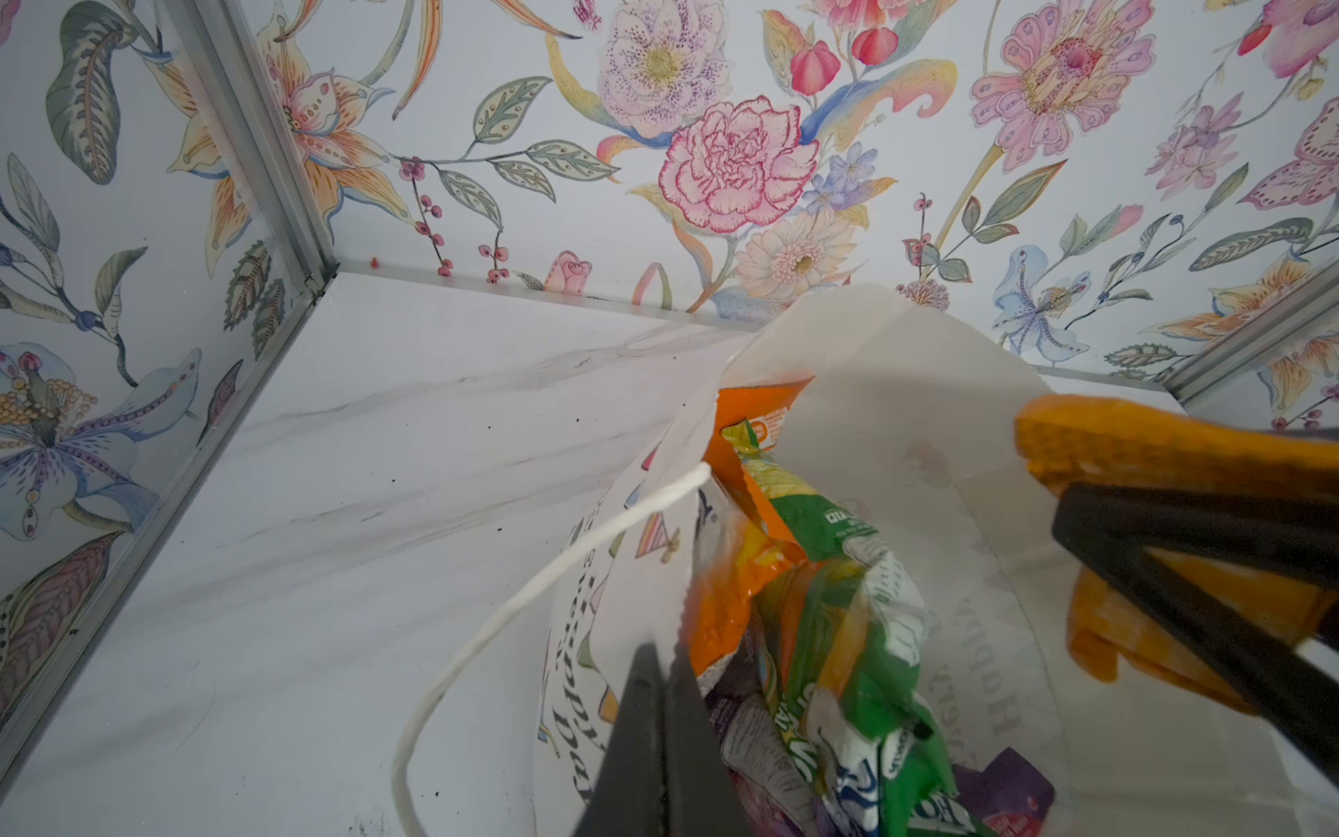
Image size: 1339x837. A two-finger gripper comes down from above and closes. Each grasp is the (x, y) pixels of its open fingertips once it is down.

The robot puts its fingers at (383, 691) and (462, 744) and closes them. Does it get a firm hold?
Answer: Yes

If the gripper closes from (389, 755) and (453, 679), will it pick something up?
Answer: No

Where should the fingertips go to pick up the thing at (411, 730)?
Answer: [[400, 700], [444, 732]]

